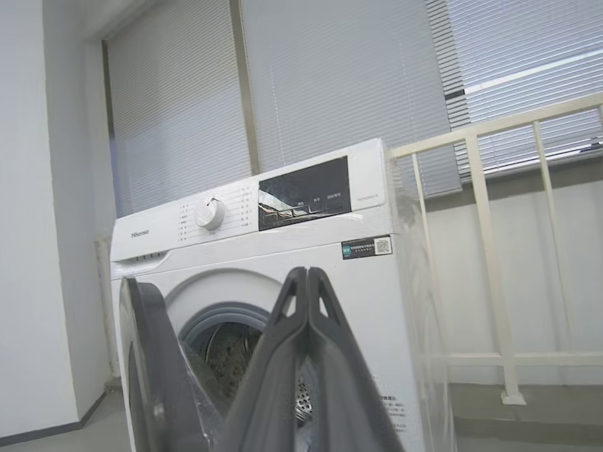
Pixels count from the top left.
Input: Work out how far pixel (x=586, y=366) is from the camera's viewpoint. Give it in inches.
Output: 35 in.
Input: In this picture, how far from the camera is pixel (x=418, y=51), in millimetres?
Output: 1174 mm.
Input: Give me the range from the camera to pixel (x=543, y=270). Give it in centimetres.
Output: 96 cm.
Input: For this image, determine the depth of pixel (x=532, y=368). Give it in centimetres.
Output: 94 cm.
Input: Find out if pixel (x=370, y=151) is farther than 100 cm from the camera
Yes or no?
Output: No.
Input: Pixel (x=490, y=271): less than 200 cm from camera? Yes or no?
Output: Yes.
